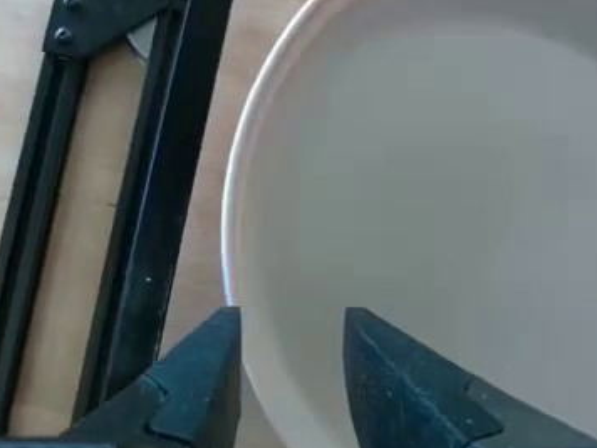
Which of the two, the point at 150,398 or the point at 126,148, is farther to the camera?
the point at 126,148

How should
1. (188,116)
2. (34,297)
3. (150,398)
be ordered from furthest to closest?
(34,297), (188,116), (150,398)

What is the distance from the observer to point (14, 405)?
0.911 ft

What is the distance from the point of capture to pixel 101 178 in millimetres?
300

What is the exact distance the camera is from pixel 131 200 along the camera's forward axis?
0.30 metres

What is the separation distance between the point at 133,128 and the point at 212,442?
0.27 m

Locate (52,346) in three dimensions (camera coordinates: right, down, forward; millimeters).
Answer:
(-135, 67, 285)

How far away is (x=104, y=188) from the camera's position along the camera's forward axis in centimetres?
30.0

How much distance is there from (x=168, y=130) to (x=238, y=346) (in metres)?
0.07

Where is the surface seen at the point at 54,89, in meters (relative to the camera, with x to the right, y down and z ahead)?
(-0.137, -0.075, 0.295)

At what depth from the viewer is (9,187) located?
0.29 meters

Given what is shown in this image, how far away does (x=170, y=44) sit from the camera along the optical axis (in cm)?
30.8

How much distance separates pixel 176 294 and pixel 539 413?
0.831ft

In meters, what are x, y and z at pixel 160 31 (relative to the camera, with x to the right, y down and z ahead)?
(-0.079, -0.109, 0.305)

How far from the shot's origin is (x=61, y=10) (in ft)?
0.96

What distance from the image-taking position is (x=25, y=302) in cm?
28.0

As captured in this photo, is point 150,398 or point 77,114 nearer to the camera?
point 150,398

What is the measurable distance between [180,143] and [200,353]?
2.70 inches

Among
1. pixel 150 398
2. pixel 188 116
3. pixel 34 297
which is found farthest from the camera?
pixel 34 297

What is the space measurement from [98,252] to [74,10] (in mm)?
135

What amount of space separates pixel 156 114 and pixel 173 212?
0.19 m

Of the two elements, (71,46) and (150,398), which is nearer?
(150,398)

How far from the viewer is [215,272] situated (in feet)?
1.01
